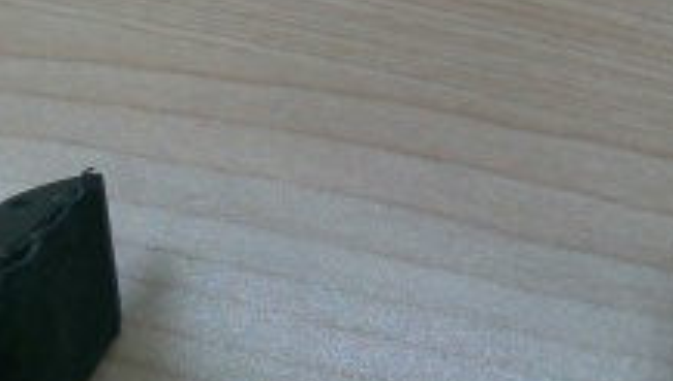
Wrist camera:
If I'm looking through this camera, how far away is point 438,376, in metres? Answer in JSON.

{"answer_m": 0.095}

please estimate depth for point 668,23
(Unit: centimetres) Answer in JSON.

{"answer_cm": 11.6}

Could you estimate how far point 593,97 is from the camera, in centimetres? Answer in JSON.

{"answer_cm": 11.1}

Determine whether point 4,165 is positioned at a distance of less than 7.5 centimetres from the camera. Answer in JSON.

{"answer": false}

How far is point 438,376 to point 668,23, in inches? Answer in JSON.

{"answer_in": 2.9}

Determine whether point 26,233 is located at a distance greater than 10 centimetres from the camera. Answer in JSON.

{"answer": false}

